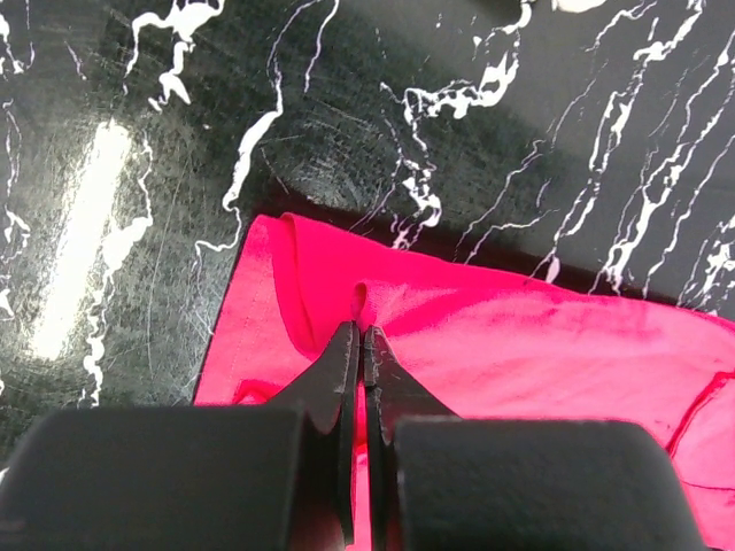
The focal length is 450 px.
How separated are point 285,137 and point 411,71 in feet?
0.221

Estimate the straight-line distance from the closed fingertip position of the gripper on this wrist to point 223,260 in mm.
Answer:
95

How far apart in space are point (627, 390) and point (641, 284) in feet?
0.309

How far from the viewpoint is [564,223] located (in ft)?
0.895

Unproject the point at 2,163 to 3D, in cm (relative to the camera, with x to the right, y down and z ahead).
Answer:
(-14.0, -4.4, 16.9)

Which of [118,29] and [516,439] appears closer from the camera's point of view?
[516,439]

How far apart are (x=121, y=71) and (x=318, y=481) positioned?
0.183 meters

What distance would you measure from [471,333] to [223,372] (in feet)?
0.459

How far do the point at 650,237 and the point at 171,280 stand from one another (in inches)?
11.85

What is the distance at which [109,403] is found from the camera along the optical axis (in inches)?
8.49

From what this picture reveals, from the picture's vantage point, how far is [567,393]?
33.1 cm

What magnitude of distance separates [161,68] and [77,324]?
116 mm

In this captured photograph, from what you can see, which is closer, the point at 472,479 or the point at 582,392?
the point at 472,479

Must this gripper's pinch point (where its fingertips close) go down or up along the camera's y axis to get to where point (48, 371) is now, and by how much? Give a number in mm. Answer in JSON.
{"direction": "down", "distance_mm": 22}

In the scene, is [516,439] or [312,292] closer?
[516,439]

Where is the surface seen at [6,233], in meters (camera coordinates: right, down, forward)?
(-0.145, -0.018, 0.177)

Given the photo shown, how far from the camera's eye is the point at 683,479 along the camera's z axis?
0.429 m

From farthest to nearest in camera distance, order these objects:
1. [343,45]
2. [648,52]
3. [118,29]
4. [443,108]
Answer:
1. [648,52]
2. [443,108]
3. [343,45]
4. [118,29]

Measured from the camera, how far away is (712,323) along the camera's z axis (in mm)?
345

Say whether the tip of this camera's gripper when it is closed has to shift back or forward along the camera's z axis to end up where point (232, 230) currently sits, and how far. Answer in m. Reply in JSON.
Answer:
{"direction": "forward", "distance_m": 0.058}

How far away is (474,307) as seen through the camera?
25.5 cm

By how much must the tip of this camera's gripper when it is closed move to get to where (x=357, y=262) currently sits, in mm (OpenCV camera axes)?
(-4, -28, 63)

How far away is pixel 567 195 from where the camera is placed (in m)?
0.266

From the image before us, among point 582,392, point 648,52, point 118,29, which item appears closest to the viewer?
point 118,29

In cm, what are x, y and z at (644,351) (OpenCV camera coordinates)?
(20.9, 5.5, 33.6)

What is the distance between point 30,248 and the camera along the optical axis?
18.2 cm

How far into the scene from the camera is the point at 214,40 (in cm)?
17.8
